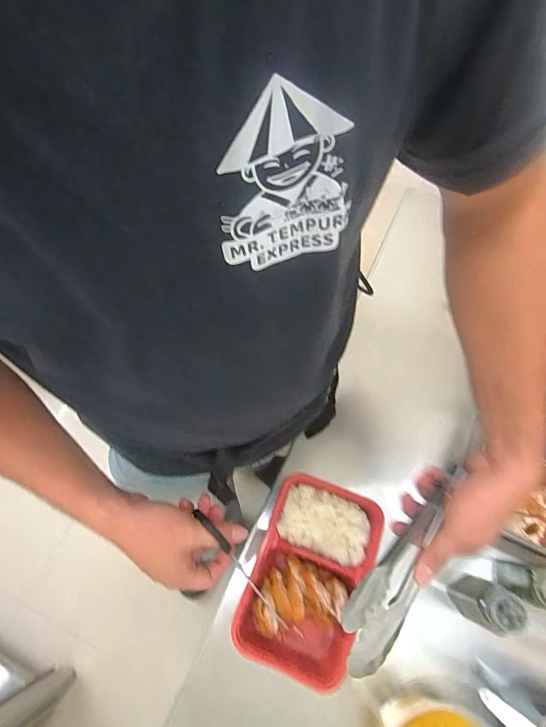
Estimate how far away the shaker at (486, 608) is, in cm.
45.0
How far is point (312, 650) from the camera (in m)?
0.468
